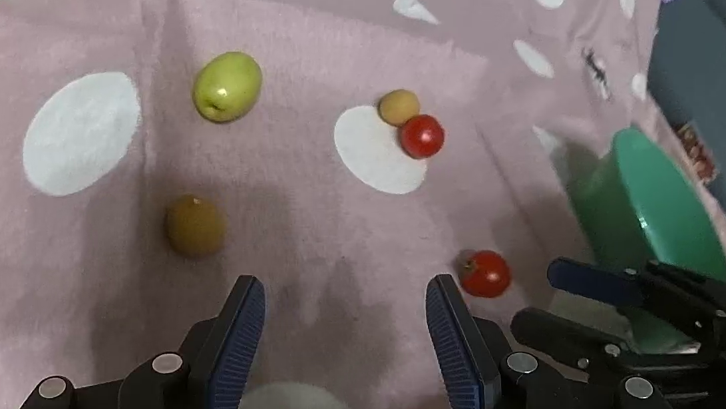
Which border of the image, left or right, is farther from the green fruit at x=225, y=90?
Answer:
Right
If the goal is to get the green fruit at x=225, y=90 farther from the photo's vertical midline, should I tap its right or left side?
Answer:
Right
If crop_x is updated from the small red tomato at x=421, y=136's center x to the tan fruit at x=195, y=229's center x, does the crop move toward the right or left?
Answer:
Left
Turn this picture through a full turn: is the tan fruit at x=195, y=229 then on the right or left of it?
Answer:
Left
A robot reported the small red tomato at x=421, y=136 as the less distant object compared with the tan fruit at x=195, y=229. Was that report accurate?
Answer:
No
